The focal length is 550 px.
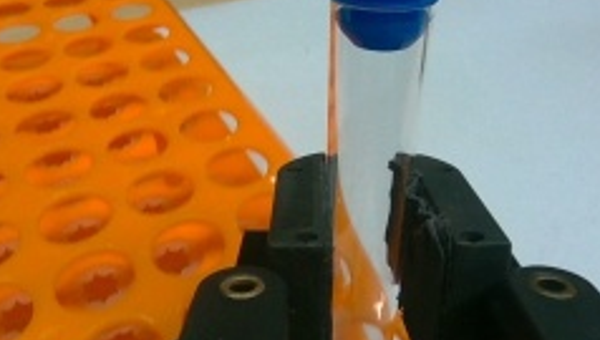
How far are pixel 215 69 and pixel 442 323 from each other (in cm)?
14.5

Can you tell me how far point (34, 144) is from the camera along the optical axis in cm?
16.6

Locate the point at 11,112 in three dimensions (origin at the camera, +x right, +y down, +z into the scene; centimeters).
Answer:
(-9.3, -1.9, 17.8)

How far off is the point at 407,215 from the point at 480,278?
1.5cm

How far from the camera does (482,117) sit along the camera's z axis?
0.870 ft

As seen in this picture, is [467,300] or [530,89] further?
[530,89]

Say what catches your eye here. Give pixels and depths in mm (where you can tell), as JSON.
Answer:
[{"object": "clear tube", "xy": [374, 134]}, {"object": "orange rack", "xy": [16, 172], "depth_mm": 156}]

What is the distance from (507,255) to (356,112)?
0.028m

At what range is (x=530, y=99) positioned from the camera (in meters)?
0.278

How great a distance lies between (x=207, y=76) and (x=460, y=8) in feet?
0.737

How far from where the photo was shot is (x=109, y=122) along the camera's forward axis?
174mm

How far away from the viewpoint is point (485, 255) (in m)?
0.072

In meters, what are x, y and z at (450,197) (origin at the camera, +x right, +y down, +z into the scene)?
(0.023, 0.004, 0.083)

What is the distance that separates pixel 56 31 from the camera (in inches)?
8.64

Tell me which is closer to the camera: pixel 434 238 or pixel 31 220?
pixel 434 238

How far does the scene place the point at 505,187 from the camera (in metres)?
0.226

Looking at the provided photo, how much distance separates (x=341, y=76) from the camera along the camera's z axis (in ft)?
0.225

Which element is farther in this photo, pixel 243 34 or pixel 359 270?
pixel 243 34
